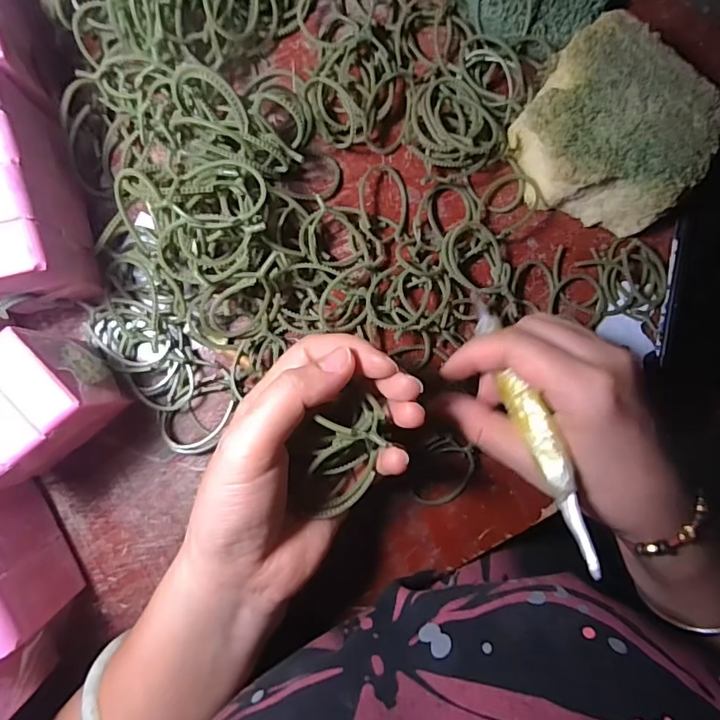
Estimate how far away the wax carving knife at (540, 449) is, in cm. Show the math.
Edges: (476, 320), (600, 563)
Physical span across the view ≈ 13.2 cm
Span in the image = √((600 − 476)² + (563 − 320)²) = 273 px
Focal length ≈ 500 px
Depth = focal length × physical span / span in the image = 500 × 13.2 / 273 = 24.2 cm
